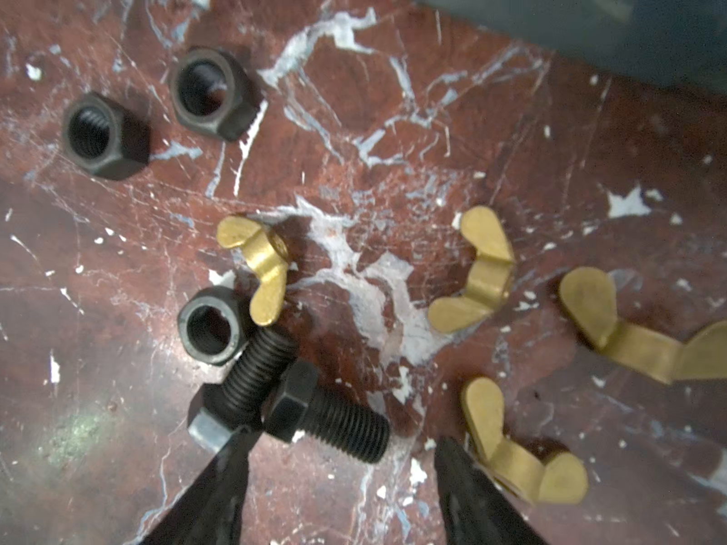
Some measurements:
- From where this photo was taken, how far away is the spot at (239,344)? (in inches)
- 4.0in
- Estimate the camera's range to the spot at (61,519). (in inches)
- 5.0in
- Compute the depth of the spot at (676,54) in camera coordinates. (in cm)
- 8.4cm
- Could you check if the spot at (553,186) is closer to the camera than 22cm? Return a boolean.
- true
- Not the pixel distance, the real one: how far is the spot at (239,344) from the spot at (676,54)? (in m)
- 0.142m
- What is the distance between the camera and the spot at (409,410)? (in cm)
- 11.5cm
